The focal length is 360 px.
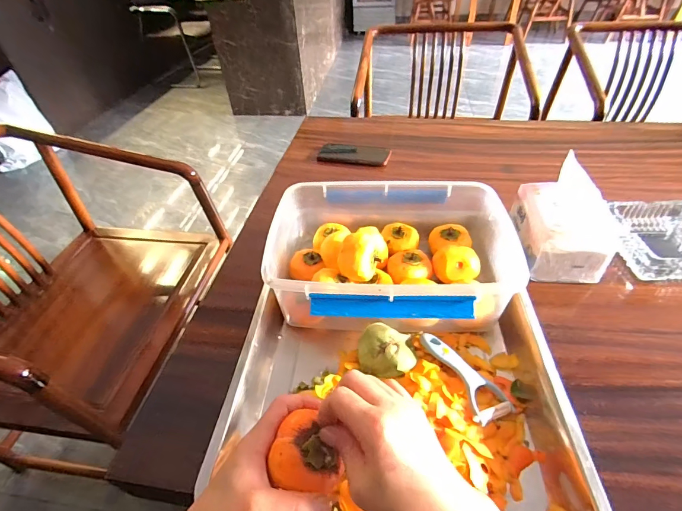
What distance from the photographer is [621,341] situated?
458 millimetres

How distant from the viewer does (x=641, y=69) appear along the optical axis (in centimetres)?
141.4

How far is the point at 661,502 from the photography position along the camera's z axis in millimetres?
328

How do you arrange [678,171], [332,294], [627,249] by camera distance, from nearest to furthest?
[332,294] → [627,249] → [678,171]

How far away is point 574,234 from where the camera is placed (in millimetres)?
484

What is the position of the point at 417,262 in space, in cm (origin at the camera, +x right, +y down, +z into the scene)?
(10.7, 1.0, 50.7)

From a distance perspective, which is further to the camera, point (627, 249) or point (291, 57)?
point (291, 57)

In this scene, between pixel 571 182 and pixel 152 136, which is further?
pixel 152 136

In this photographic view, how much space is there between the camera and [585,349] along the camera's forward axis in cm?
44.8

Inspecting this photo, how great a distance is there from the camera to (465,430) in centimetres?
35.2

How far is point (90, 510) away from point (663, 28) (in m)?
2.492

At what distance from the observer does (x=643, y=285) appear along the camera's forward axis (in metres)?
0.533

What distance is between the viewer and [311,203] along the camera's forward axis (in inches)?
22.02

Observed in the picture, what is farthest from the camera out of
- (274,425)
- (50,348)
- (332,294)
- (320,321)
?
(50,348)

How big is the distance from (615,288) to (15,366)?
921 mm

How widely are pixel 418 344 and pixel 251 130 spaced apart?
2613 mm

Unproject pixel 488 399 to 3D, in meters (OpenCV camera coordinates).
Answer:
(0.163, 0.159, 0.397)

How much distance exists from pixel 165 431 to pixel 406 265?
1.178 feet

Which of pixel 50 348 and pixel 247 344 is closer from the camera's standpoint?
pixel 247 344

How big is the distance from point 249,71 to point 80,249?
196.4 centimetres

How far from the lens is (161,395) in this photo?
421 mm

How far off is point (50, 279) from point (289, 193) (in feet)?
2.979

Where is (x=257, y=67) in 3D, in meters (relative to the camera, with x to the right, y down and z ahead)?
(-0.590, -1.330, 2.546)
